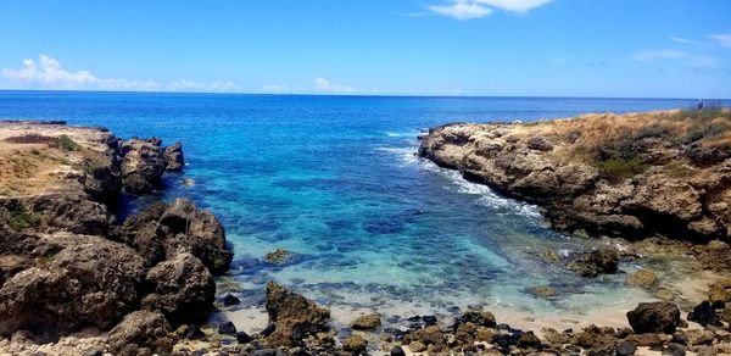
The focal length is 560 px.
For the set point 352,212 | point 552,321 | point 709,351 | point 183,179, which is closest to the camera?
point 709,351

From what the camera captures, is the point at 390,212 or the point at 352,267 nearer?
the point at 352,267

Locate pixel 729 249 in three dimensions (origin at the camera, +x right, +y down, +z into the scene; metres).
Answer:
(19.18, 3.76, 29.62)

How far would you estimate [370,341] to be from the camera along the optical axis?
20.2 metres

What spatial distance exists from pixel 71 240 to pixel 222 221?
14.5 metres

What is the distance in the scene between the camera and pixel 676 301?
2400 cm

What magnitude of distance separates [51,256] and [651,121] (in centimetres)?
4261

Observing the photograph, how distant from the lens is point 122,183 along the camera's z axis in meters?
45.0

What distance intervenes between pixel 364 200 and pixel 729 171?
24122 mm

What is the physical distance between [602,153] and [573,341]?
2544cm

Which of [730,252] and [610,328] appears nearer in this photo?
[610,328]

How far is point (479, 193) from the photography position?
46344 mm

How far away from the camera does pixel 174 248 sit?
26766 mm

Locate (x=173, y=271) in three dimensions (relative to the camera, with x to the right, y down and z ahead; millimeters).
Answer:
(-7592, 3687, 22219)

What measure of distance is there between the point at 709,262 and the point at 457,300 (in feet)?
46.1

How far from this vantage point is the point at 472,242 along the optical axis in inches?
1292

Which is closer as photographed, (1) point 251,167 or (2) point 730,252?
(2) point 730,252

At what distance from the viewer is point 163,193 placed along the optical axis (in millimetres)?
45625

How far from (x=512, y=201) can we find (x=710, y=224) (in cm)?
1414

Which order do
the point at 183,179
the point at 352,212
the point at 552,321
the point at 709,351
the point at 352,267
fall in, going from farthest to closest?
the point at 183,179
the point at 352,212
the point at 352,267
the point at 552,321
the point at 709,351

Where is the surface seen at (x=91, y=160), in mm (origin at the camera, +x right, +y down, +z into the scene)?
(-19771, -1277, 40594)

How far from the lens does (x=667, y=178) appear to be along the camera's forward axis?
35219 millimetres

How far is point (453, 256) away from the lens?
30.2 m
